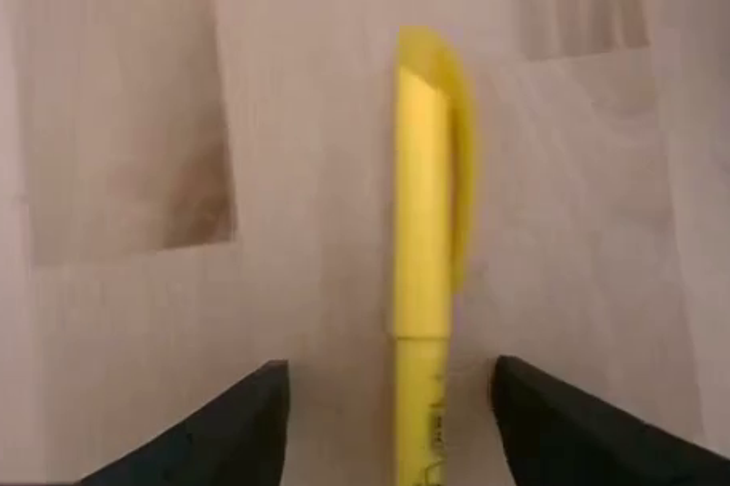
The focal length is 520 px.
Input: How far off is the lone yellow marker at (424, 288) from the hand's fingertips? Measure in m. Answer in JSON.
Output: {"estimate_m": 0.02}
